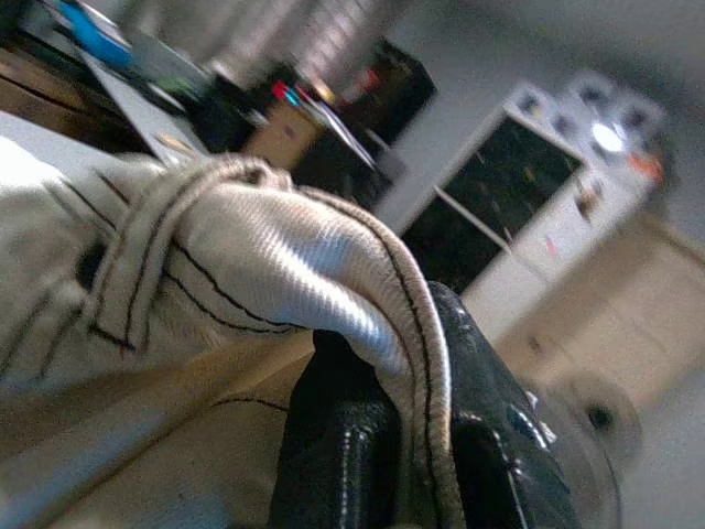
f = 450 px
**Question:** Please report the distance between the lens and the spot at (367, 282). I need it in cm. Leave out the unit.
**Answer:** 6.8

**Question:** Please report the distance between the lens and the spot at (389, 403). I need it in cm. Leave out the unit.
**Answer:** 6.2

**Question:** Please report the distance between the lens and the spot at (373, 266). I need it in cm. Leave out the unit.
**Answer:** 6.7

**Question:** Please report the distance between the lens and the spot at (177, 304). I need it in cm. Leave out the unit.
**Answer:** 8.5

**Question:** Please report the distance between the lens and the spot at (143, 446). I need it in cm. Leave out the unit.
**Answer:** 9.3

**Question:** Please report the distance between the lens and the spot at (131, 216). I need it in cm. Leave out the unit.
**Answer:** 8.4

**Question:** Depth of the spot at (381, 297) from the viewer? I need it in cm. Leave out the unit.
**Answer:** 6.6

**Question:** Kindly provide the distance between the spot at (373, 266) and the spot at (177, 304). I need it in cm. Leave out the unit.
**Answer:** 4.1

